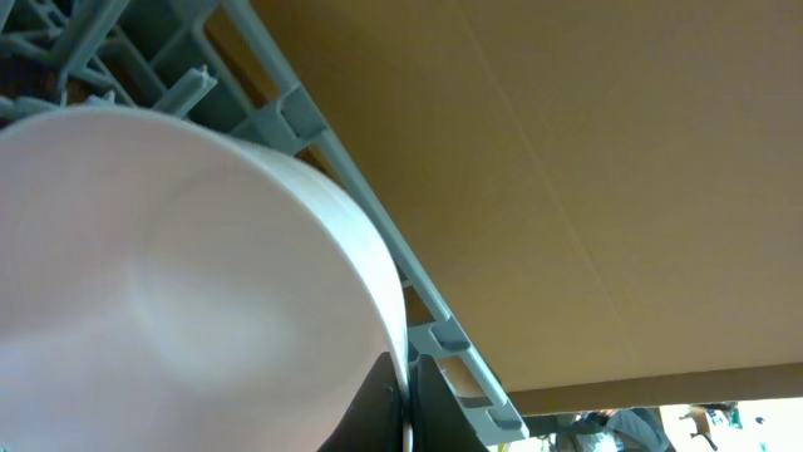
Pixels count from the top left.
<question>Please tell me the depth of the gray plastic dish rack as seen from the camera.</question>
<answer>26.0 centimeters</answer>
